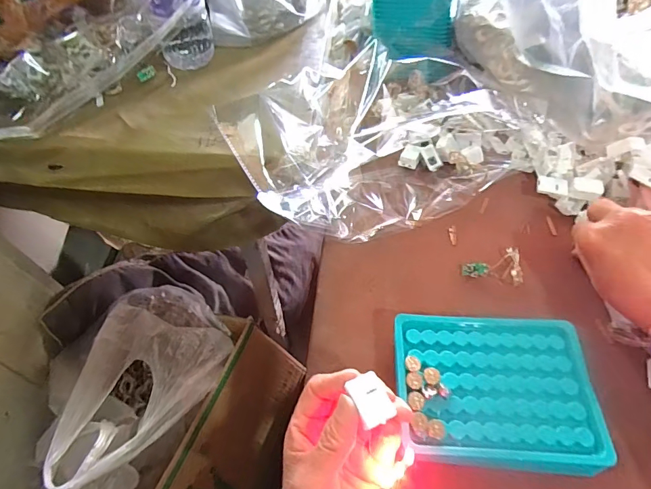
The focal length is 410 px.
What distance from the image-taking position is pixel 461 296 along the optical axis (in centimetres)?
37.6

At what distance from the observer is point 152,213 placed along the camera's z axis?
57.0 cm

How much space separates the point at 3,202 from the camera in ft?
2.19

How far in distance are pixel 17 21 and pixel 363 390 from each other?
1.645ft

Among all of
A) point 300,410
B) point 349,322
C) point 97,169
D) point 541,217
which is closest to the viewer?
point 300,410

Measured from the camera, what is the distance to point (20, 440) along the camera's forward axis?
632 millimetres

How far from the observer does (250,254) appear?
0.62 metres

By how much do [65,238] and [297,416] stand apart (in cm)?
108.9

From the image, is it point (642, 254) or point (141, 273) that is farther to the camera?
point (141, 273)

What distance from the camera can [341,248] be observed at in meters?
0.40

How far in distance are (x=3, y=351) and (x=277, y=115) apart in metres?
0.63

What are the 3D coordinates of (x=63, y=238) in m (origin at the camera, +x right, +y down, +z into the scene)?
(-0.716, -0.018, 1.094)

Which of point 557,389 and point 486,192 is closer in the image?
point 557,389

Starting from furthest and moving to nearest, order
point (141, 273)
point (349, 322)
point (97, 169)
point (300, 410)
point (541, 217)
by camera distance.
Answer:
point (141, 273)
point (97, 169)
point (541, 217)
point (349, 322)
point (300, 410)

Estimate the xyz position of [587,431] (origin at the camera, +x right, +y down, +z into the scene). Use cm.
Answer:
(17.0, 12.2, 28.1)

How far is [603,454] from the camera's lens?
0.27 metres

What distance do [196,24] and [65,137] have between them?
0.683 feet

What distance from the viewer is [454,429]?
281 millimetres

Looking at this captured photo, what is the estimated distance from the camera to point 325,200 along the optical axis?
0.38m

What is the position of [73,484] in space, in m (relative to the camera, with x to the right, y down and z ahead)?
(-0.203, 0.193, 0.329)

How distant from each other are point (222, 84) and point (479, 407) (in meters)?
0.45

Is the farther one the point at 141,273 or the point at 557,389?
the point at 141,273

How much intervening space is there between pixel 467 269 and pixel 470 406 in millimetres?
128
